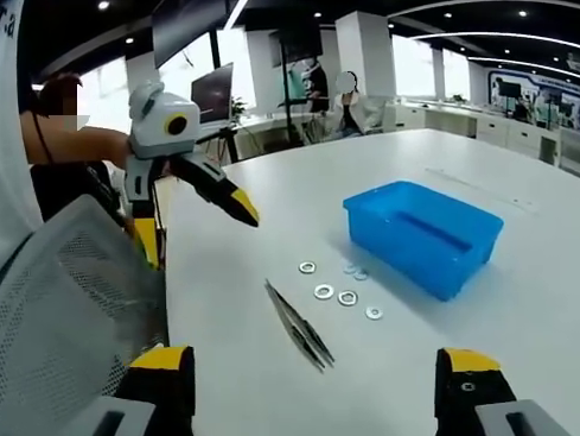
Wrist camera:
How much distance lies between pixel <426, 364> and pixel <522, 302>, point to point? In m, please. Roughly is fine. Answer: 0.14 metres
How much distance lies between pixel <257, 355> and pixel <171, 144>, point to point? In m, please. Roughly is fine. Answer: 0.23 metres
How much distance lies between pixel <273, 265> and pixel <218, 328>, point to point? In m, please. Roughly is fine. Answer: 0.10 metres
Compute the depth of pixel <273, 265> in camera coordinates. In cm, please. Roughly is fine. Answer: 30 centimetres
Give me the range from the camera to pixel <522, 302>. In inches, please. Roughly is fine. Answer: 6 inches
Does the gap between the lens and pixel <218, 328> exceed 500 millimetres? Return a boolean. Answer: false
